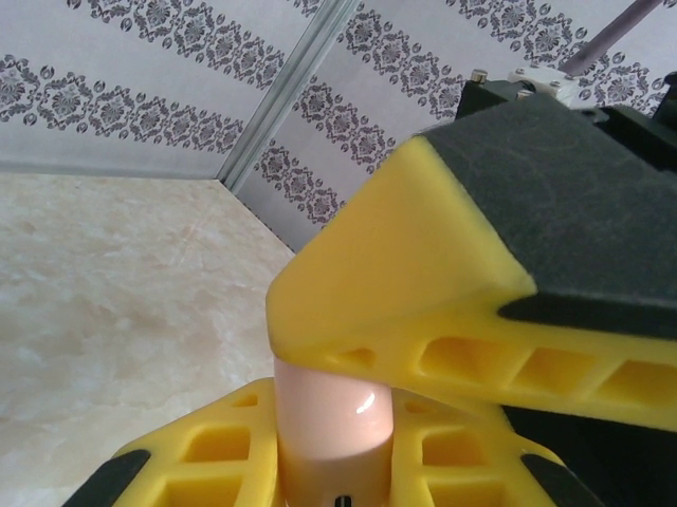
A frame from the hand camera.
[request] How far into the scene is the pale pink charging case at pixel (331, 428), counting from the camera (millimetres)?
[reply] 63
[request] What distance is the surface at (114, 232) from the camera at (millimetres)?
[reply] 451
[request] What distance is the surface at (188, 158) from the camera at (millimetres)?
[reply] 686
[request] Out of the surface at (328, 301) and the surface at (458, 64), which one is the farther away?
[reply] surface at (458, 64)
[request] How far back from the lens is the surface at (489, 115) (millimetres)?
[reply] 66
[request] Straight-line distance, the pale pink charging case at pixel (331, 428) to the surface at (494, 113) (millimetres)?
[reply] 56
